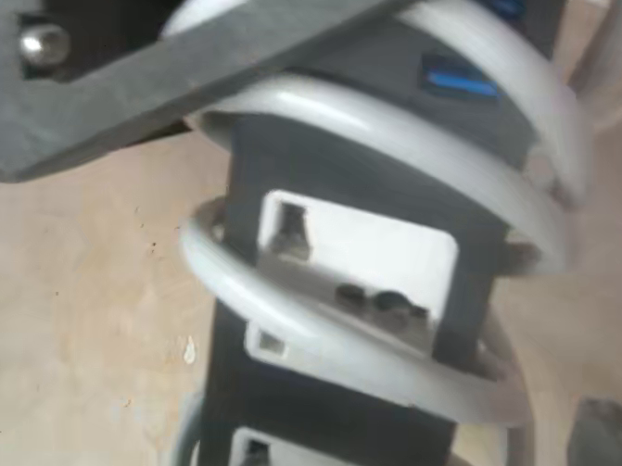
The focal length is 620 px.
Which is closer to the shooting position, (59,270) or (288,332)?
(288,332)

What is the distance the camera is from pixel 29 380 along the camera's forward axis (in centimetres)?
42.9

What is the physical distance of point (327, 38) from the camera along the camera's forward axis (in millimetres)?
85

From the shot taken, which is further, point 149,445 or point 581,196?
point 149,445

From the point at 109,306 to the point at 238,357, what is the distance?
0.348 metres

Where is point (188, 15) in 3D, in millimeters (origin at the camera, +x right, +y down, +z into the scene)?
(-19, -31, 91)

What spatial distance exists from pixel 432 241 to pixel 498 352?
0.076ft

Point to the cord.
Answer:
(374, 358)

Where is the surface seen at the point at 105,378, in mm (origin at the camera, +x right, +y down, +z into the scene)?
(-133, 84, 413)

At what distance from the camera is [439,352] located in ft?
0.345

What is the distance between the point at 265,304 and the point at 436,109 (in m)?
0.038

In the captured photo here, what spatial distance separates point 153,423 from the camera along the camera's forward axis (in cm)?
39.1

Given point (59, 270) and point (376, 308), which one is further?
point (59, 270)

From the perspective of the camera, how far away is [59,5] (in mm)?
92

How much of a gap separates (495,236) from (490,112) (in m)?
0.018

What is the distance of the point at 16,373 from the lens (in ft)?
1.424

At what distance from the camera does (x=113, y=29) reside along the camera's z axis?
0.326 ft

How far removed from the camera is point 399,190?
98mm
